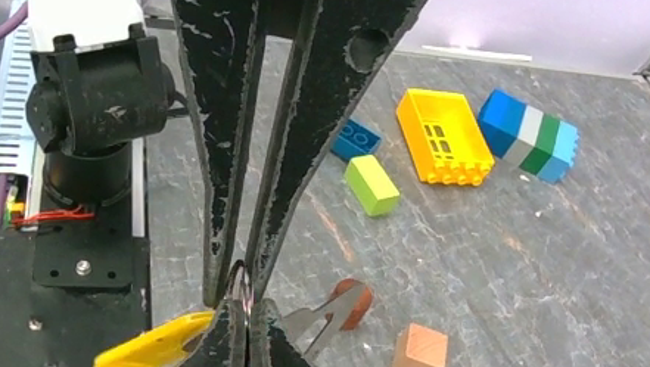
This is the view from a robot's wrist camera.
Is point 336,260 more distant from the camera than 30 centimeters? yes
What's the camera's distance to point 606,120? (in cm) about 79.6 centimeters
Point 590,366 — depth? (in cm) about 53.5 centimeters
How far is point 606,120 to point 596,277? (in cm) about 26.0 centimeters
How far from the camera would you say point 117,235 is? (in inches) about 18.3 inches
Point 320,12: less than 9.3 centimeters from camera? no
